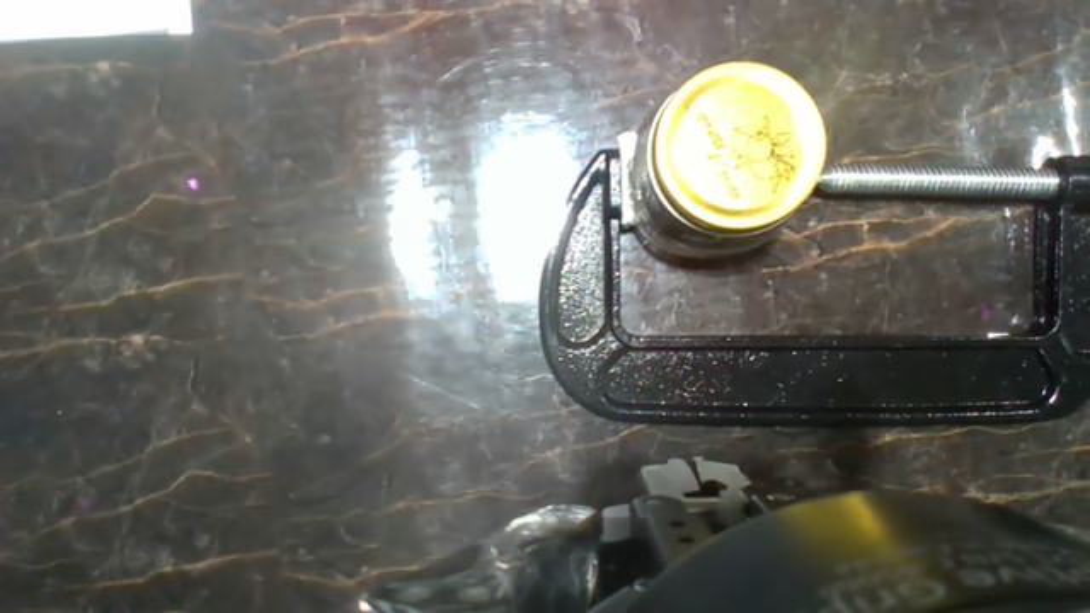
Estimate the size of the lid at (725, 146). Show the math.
Actual span ≈ 7.1 cm
Edges: (651, 146), (825, 146)
Span in the image = 825 - 651 = 174 px
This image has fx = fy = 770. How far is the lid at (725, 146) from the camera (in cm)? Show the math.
Depth = focal length * actual span / span in the image = 770 * 7.1 / 174 = 31.4 cm
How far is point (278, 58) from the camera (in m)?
0.413
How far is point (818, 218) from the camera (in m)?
0.408
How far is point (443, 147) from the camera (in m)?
0.411
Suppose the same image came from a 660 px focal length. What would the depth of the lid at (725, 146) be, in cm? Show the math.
Depth = focal length * actual span / span in the image = 660 * 7.1 / 174 = 26.9 cm
